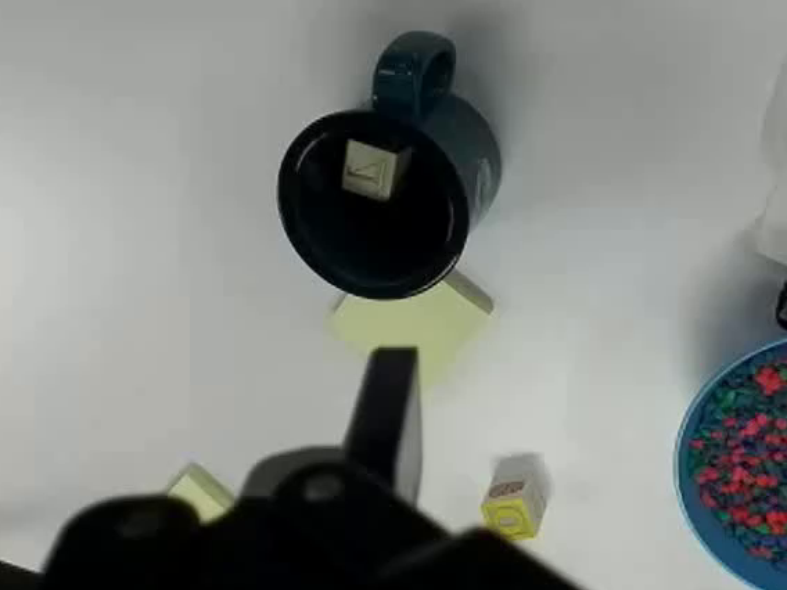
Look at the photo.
Q: Could you tell me whether the dark green mug seen at (392, 166) would fit into a gap 6.1 cm wide?
A: no
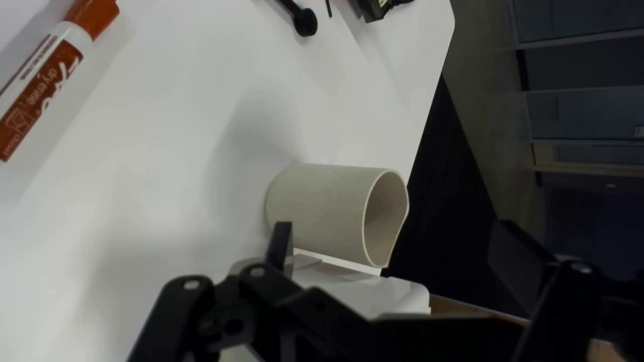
Q: Could you tell me whether the beige cup seen at (343, 202) would fit into a gap 4 cm wide?
A: no
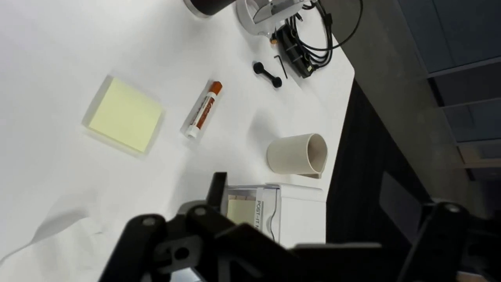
Q: Could you tell me whether the cup seen at (296, 153) would fit into a gap 20 cm wide?
A: yes
